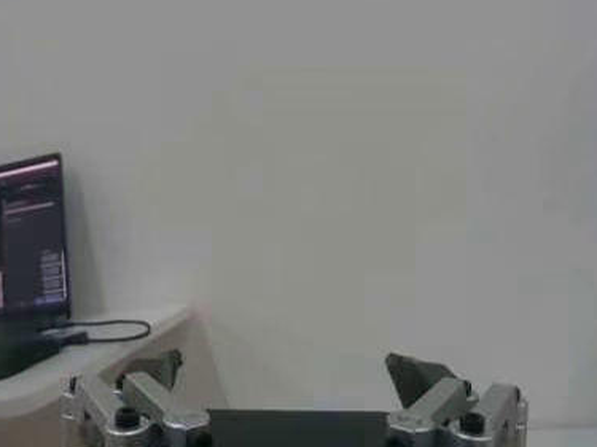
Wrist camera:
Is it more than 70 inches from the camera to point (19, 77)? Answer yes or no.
no

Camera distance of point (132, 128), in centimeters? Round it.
79 centimeters, roughly.

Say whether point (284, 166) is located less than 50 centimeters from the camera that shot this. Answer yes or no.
no

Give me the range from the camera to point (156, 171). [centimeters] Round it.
About 78 centimeters from the camera.

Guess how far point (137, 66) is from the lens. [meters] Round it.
Depth: 0.79 meters.

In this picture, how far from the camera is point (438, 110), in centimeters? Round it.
Approximately 69 centimeters.

